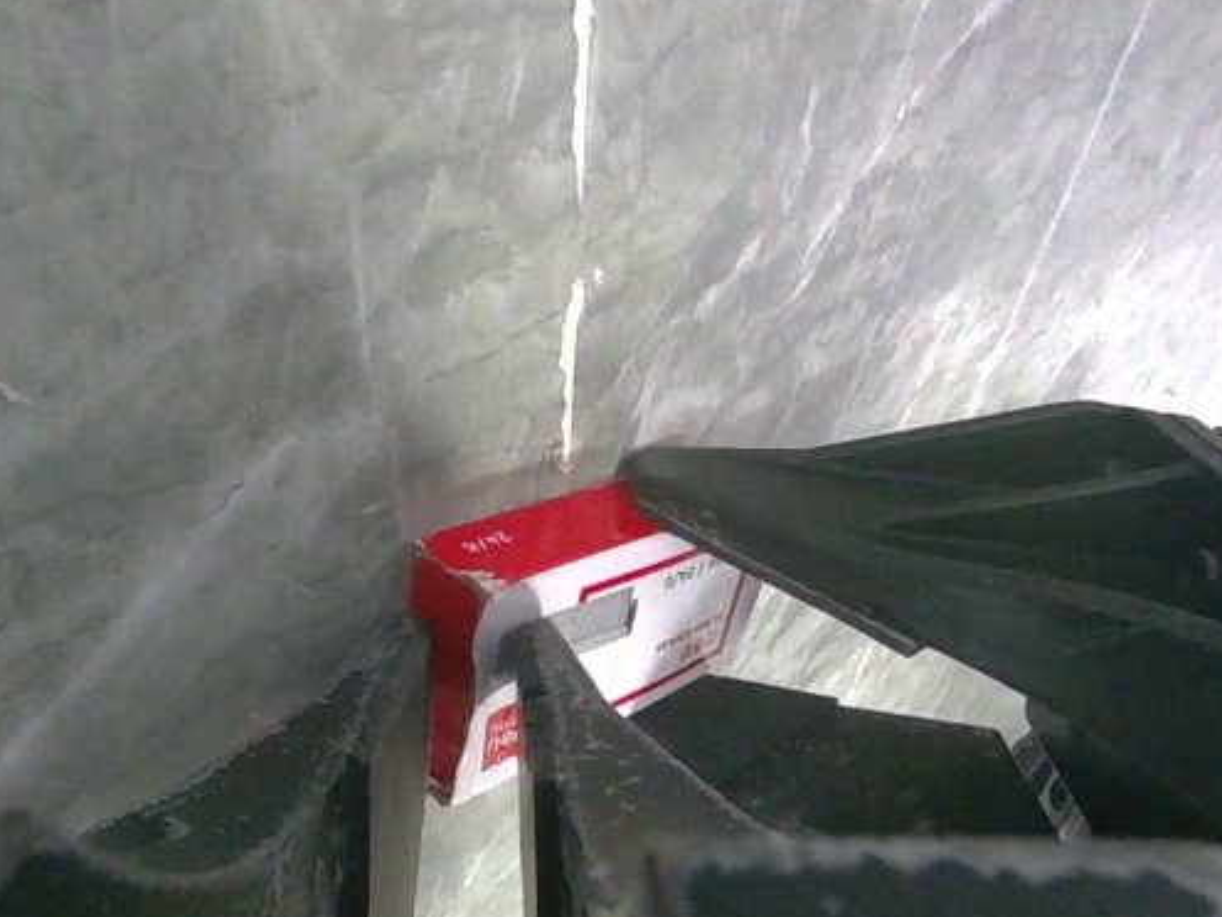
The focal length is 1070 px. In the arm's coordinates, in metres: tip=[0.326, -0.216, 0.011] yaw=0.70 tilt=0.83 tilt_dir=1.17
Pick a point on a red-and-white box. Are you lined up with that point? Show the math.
Red-and-white box: at (567, 560)
Going straight down, the gripper lands at: (473, 631)
Gap right in the picture ≈ 0.013 m
Gap up in the picture ≈ 0.009 m
Picture right, in the arm's axes = (cos(yaw), sin(yaw)) = (cos(0.70), sin(0.70)) = (0.765, 0.644)
Picture up, in the arm's axes = (-sin(yaw), cos(yaw)) = (-0.644, 0.765)
Move = gap right × picture right + gap up × picture up = 0.013 × (0.765, 0.644) + 0.009 × (-0.644, 0.765) = (0.004, 0.015) m
New position = tip + move = (0.326, -0.216) + (0.004, 0.015) = (0.330, -0.201) m
Length of the move = √(0.004² + 0.015²) = 0.016 m
Lined up (within 0.02 m)? 0.016 < 0.02, so yes
